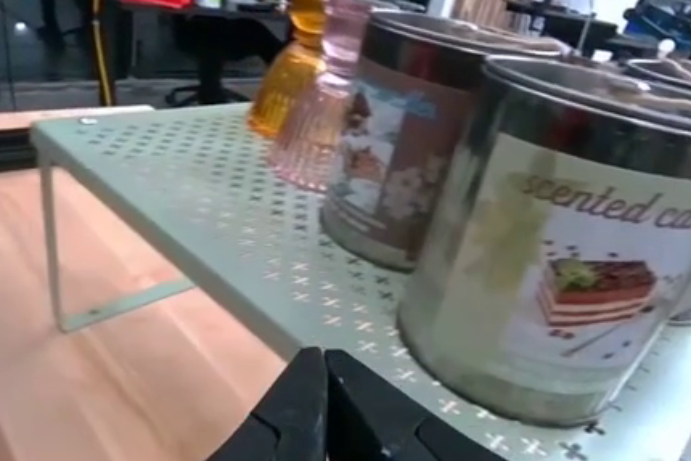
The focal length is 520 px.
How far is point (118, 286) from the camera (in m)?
0.428
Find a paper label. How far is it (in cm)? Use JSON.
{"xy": [590, 235], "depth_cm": 12.2}
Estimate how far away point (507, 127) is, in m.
0.126
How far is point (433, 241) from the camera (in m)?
0.161
